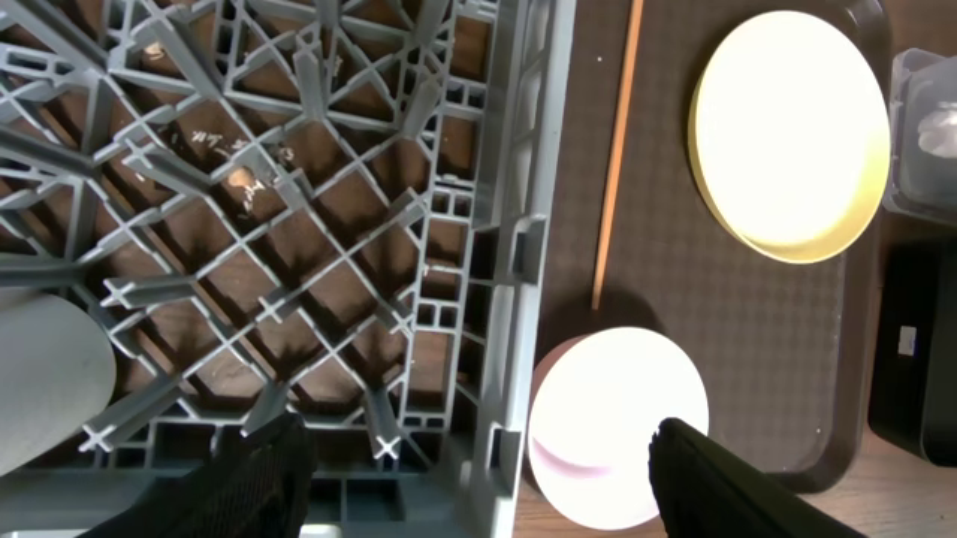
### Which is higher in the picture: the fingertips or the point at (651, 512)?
the fingertips

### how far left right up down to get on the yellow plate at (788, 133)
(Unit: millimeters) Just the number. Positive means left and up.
[-236, +3]

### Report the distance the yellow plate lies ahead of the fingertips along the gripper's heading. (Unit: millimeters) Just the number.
310

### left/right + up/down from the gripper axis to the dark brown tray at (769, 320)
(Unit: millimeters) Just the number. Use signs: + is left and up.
[-220, -126]

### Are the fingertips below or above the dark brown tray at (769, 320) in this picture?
below

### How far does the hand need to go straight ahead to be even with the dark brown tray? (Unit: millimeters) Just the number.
246

